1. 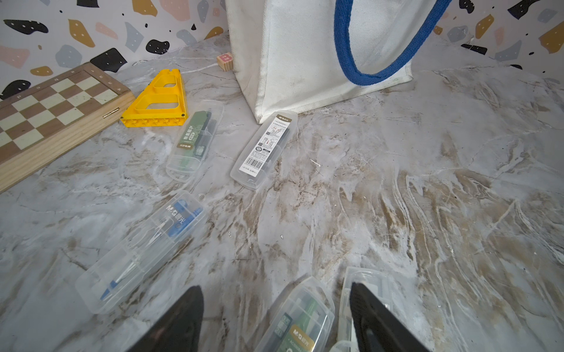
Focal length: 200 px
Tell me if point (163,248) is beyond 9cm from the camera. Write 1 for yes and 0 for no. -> 1
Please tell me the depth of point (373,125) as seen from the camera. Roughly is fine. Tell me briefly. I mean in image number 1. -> 32cm, roughly.
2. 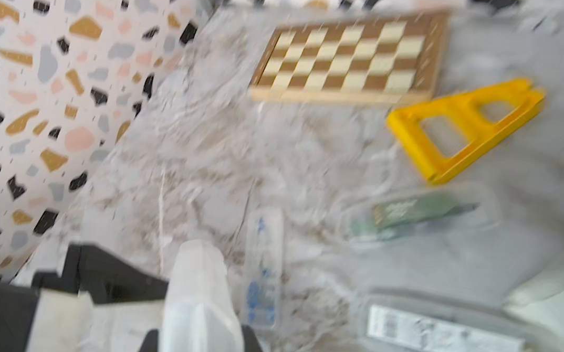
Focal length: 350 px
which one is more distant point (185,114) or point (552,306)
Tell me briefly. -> Point (185,114), by depth.
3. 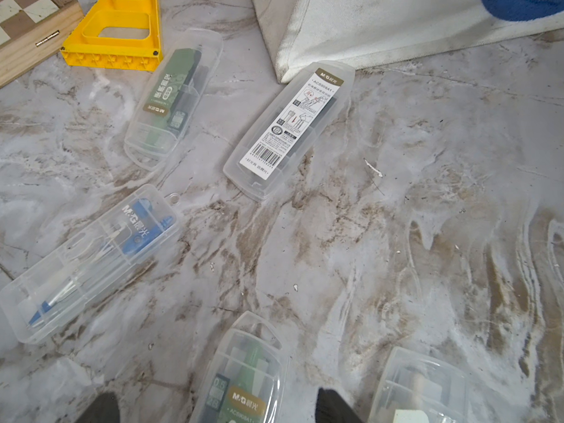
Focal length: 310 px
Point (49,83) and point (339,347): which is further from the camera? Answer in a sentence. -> It would be point (49,83).
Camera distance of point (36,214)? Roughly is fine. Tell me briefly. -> 21cm, roughly.
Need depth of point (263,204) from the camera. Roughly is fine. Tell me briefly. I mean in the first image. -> Maybe 24cm.
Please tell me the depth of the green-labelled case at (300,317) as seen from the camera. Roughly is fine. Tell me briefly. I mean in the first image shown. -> Close to 18cm.
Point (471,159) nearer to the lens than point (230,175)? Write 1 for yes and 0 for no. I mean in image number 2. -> 1
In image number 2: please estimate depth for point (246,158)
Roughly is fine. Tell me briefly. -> 51cm or so.
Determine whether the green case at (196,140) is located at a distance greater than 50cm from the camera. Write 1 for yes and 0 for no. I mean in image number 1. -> 0
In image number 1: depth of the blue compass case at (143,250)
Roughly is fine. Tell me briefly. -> Close to 20cm.
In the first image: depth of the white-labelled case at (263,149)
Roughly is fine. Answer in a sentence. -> The depth is 26cm.
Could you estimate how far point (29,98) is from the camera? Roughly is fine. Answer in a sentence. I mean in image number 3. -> That's 25cm.
